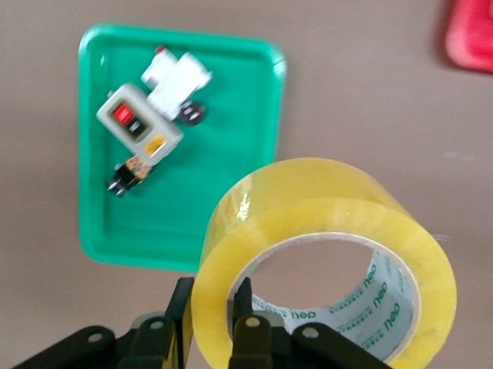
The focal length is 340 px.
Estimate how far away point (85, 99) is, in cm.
43.9
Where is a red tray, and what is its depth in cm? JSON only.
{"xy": [480, 39], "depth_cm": 44.4}
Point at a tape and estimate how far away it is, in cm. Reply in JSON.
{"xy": [397, 314], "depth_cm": 14.9}
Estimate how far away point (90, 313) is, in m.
0.55
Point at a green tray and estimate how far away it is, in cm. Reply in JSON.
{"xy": [151, 227], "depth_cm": 51.3}
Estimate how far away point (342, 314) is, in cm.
18.0
